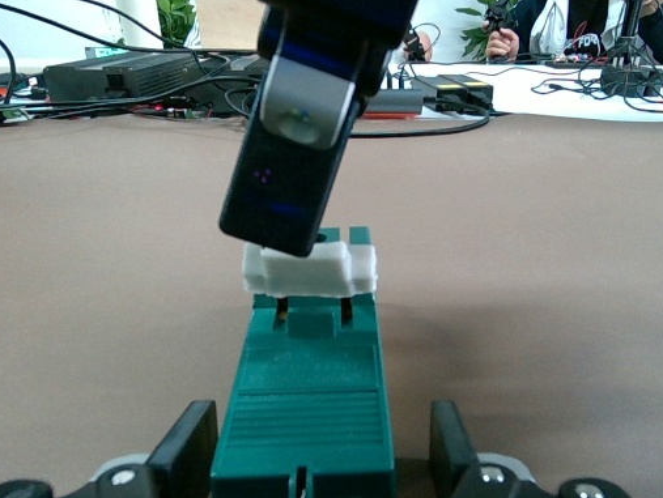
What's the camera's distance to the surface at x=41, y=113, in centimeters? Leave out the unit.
62.6
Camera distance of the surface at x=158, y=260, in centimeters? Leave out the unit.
28.4
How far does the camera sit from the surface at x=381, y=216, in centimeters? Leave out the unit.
33.3
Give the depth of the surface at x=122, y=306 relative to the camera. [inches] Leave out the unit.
9.6
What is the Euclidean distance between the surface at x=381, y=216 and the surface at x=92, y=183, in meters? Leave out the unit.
0.233
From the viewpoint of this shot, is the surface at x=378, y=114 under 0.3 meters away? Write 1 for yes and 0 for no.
0
